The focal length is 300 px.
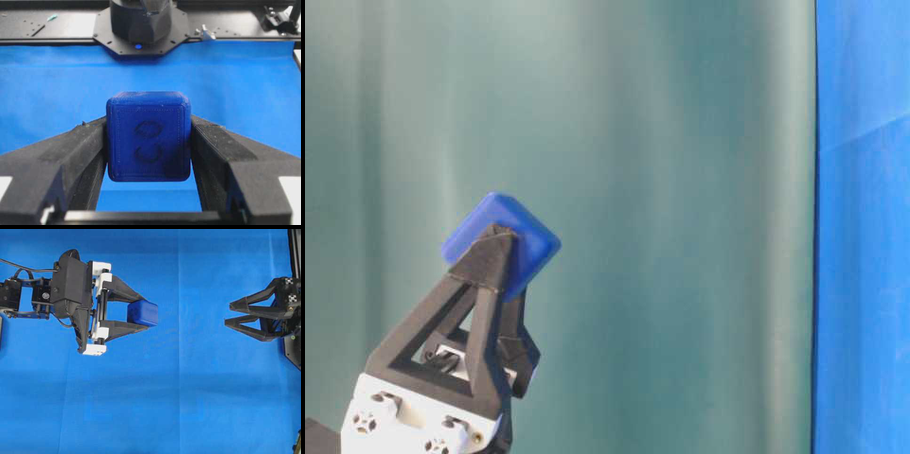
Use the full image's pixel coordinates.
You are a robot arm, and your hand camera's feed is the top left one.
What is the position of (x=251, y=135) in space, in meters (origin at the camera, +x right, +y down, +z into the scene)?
(0.174, 0.042, 0.492)

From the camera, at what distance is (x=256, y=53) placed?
60.2cm

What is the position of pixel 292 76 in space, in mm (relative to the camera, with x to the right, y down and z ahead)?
(283, -66, 575)

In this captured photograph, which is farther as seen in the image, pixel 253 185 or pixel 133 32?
pixel 133 32

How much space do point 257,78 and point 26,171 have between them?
54.7 centimetres

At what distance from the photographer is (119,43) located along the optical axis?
594 mm

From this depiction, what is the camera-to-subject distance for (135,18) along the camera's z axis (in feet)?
1.825

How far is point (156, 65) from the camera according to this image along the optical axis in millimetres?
589

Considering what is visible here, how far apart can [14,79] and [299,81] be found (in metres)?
0.543

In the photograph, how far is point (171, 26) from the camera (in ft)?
2.015

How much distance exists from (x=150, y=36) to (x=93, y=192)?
490mm

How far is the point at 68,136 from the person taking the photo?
0.393 ft

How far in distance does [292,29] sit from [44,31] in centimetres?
55.5

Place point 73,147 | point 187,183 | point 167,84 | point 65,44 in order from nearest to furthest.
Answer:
point 73,147 → point 187,183 → point 167,84 → point 65,44

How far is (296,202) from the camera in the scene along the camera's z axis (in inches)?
3.16

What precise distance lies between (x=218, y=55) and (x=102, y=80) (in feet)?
0.774

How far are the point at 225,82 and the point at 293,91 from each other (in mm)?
124

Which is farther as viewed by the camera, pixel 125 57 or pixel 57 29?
pixel 57 29

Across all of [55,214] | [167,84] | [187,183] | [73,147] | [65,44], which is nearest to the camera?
[55,214]

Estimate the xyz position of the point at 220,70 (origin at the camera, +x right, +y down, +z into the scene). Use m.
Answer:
(0.146, -0.077, 0.582)

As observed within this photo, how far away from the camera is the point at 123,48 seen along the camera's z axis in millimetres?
585

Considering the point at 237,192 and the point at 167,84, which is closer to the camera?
the point at 237,192

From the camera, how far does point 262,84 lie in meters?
0.562
